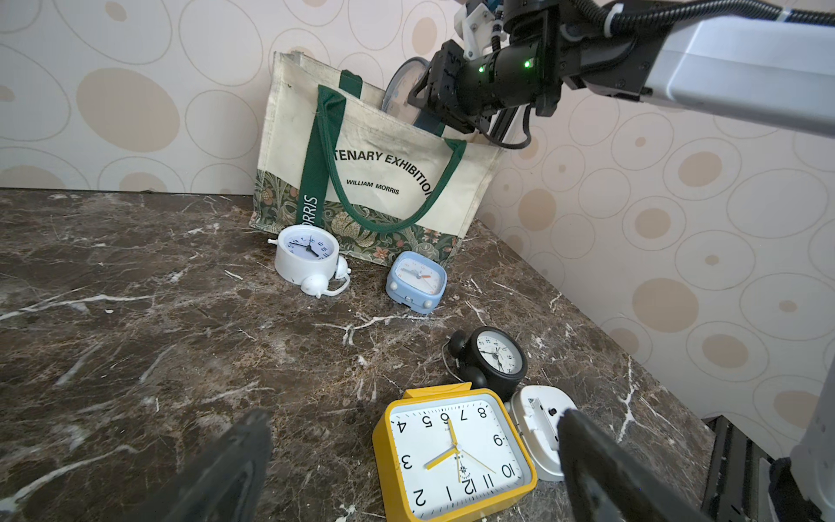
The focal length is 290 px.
How far left or right of the fingertips is the white round alarm clock at pixel 308,259? Give it in metres.
Left: 0.143 m.
With 0.2 m more along my pointing direction, would I still be short of the white round alarm clock at pixel 308,259? Write 1 for yes and 0 for no.
1
I need to line up with the light blue alarm clock at pixel 415,281. How far sideways? Give it in metres.
Right: 0.004 m.
